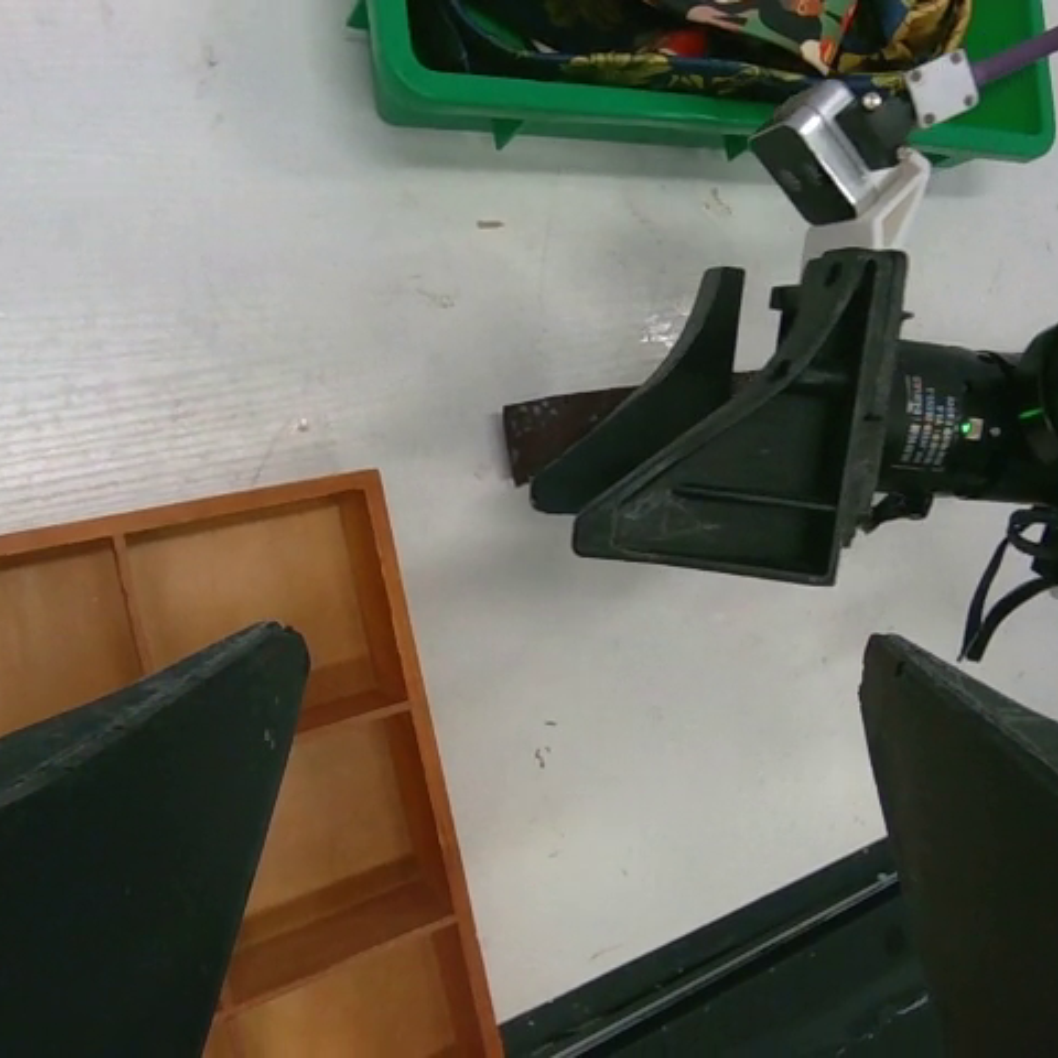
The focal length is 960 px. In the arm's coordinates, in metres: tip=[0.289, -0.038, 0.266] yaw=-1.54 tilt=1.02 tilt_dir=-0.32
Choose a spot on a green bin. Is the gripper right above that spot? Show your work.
Green bin: at (508, 109)
Where the gripper would land: (282, 606)
Gap right in the picture ≈ 0.068 m
Gap up in the picture ≈ 0.191 m
Picture right, in the arm's axes = (cos(yaw), sin(yaw)) = (cos(-1.54), sin(-1.54)) = (0.031, -1.000)
Picture up, in the arm's axes = (-sin(yaw), cos(yaw)) = (1.000, 0.031)
Move = gap right × picture right + gap up × picture up = 0.068 × (0.031, -1.000) + 0.191 × (1.000, 0.031) = (0.193, -0.062) m
New position = tip + move = (0.289, -0.038) + (0.193, -0.062) = (0.482, -0.100) m
Distance to move = √(0.193² + (-0.062)²) = 0.203 m
Lined up (within 0.02 m)? 0.203 ≥ 0.02, so no
